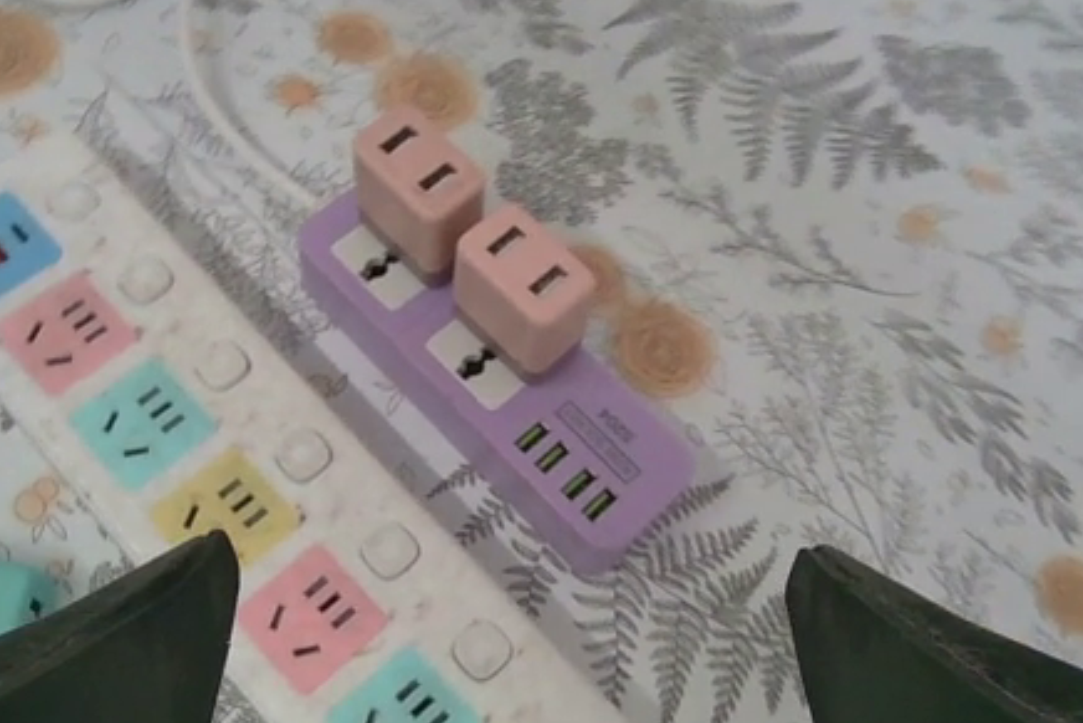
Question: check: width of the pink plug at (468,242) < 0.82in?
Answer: no

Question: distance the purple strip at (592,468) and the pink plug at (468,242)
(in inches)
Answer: 3.3

